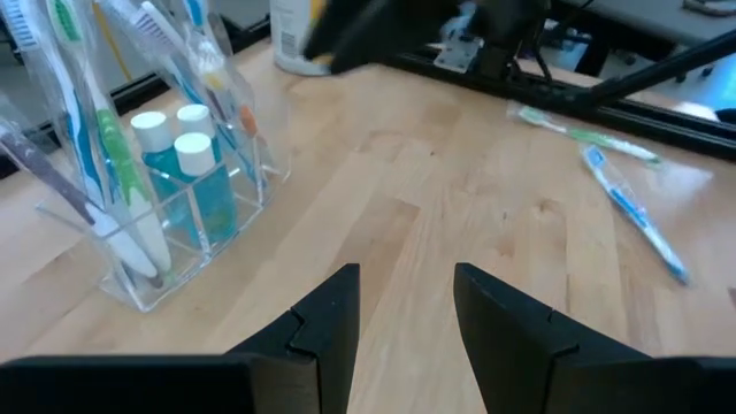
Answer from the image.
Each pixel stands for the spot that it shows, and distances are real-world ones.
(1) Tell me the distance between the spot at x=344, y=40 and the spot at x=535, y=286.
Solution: 23.8 cm
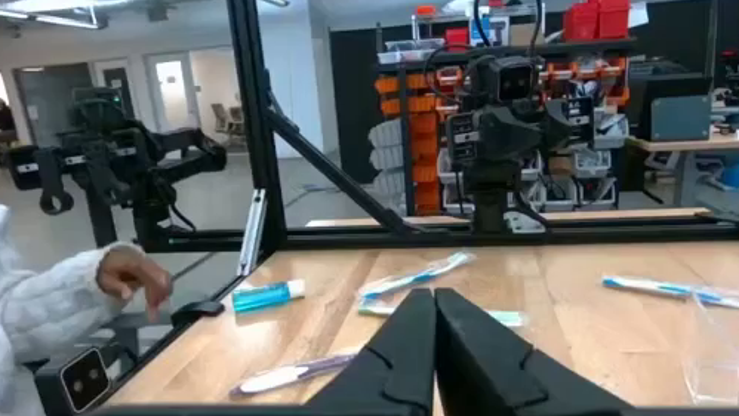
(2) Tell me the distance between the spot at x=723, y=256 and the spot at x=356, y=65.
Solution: 426.8 cm
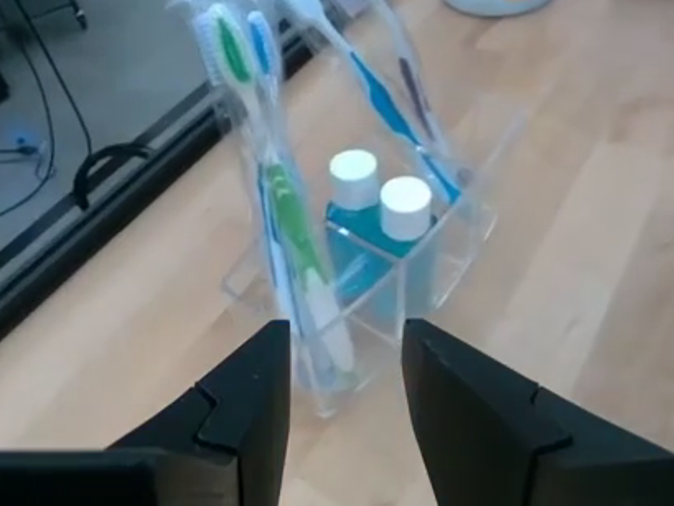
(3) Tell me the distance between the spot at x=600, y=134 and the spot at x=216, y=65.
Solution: 29.1 cm
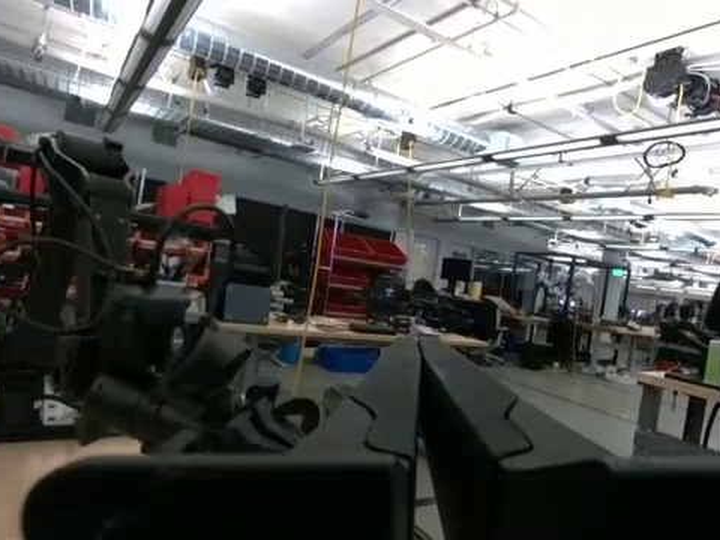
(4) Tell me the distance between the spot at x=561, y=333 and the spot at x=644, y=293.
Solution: 102.8 cm
